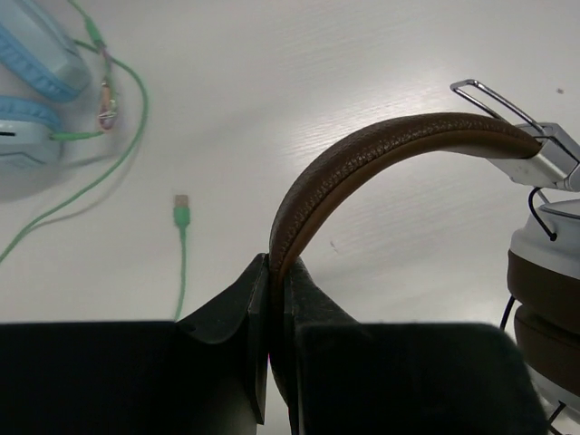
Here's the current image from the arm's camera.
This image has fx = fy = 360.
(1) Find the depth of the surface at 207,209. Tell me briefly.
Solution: 35.2 centimetres from the camera.
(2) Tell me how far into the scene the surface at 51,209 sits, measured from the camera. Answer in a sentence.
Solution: The surface at 51,209 sits about 35.4 centimetres away.
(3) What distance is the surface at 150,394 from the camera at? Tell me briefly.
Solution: About 3.3 centimetres from the camera.
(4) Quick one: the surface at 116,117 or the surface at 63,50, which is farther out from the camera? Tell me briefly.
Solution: The surface at 116,117, by depth.
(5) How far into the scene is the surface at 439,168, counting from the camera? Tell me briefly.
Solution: Roughly 35.2 centimetres.
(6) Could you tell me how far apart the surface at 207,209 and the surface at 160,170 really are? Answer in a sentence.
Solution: I'd say 6.2 centimetres.
